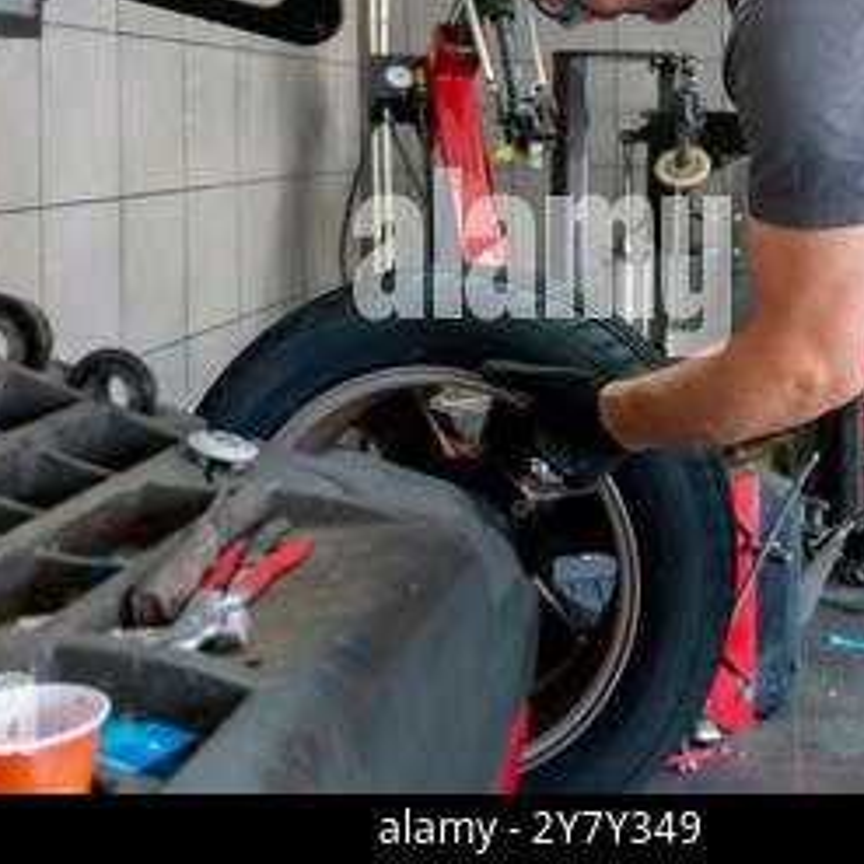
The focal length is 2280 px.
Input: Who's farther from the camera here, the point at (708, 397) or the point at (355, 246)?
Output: the point at (355, 246)
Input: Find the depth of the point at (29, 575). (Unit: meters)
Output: around 1.89m
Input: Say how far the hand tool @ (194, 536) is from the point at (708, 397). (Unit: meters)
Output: around 0.56m
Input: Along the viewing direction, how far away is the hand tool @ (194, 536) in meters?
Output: around 1.93m
